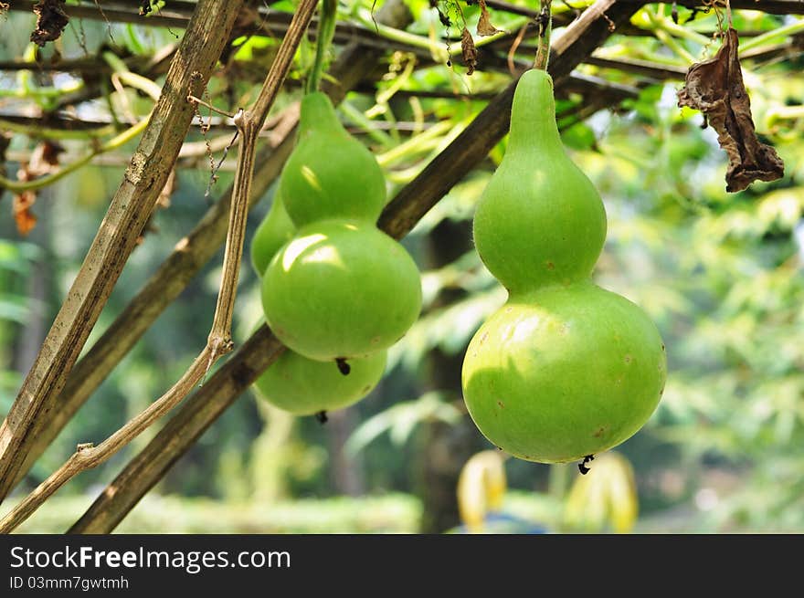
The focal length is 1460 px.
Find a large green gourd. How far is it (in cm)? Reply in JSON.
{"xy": [553, 306], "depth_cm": 93.6}
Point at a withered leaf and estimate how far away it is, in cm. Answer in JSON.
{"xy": [731, 115], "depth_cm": 93.3}
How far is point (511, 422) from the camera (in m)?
0.916
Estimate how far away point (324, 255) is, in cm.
104.9
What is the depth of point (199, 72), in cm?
88.2
